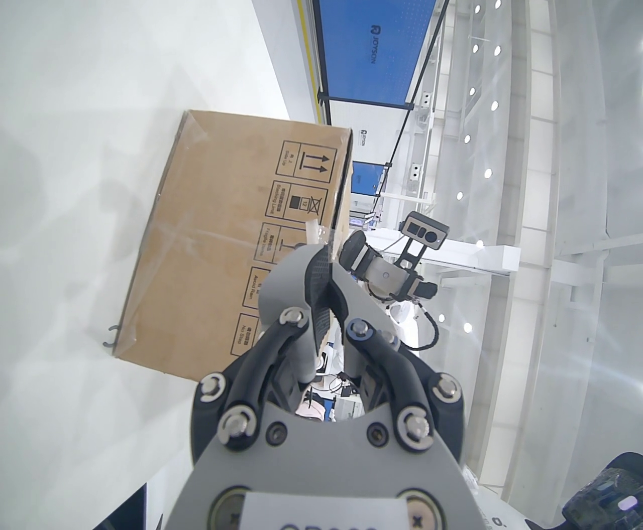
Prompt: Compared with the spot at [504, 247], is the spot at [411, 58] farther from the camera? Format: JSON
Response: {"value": false}

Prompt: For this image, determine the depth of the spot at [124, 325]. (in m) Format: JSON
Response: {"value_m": 0.19}

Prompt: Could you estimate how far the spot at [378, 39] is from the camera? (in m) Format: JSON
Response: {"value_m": 2.02}

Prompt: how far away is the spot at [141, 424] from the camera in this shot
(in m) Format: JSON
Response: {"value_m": 0.24}

